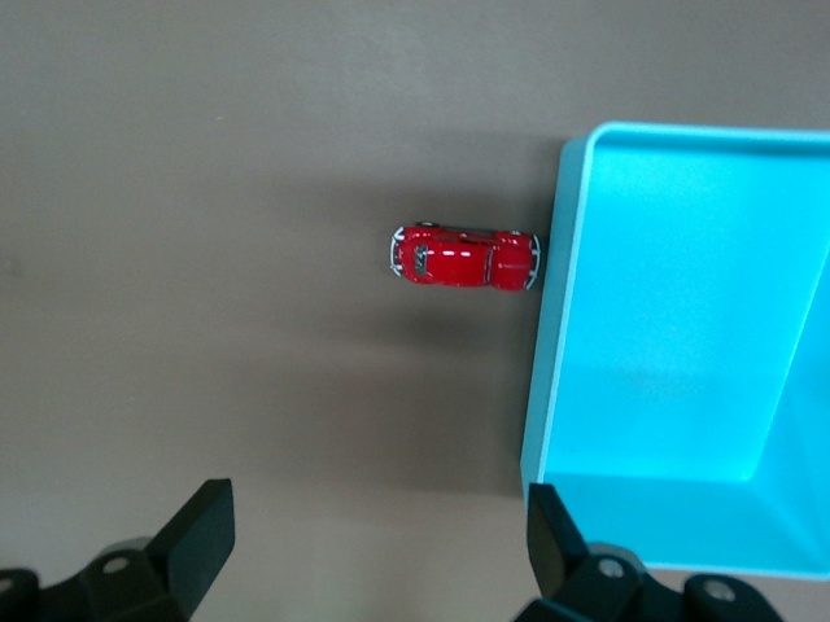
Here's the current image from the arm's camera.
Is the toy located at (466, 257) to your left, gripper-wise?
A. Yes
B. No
B
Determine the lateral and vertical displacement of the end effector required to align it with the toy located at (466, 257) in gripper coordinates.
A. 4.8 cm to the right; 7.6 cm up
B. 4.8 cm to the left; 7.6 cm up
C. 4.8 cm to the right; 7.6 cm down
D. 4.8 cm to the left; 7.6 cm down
A
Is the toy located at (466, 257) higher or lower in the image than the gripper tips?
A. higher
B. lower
A
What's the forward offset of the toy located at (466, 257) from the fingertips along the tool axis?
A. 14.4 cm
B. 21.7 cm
B
